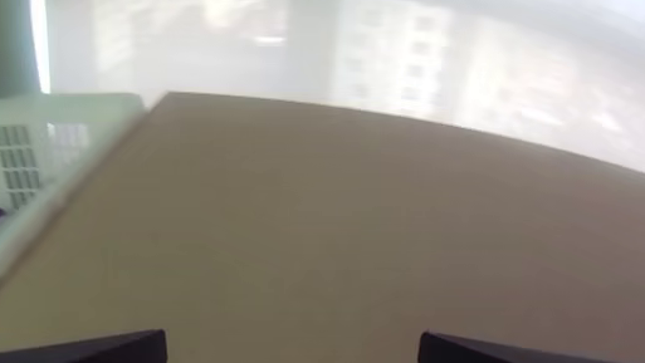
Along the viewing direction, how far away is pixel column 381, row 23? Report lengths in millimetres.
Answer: ~486 mm
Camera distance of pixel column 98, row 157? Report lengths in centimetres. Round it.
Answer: ~33 cm
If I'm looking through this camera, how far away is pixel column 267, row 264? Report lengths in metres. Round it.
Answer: ~0.28 m
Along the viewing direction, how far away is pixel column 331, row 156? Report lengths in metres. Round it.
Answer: ~0.36 m
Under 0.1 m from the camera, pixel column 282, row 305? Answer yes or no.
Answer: No
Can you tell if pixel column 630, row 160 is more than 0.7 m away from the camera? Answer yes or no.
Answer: No
